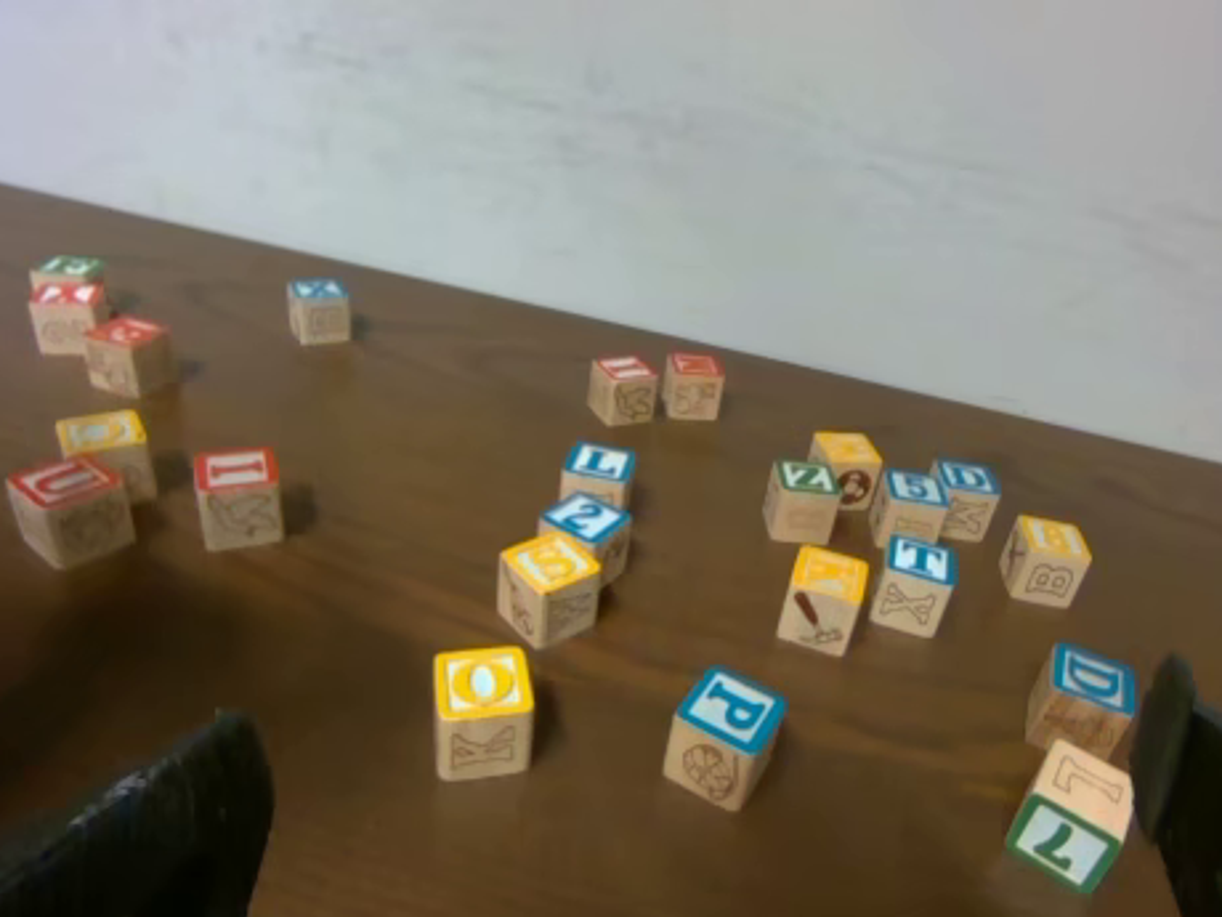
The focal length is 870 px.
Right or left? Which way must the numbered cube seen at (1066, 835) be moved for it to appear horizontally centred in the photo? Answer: left
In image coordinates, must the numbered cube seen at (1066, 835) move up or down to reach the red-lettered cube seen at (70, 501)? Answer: up
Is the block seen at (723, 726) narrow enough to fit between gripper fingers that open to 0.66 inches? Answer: no
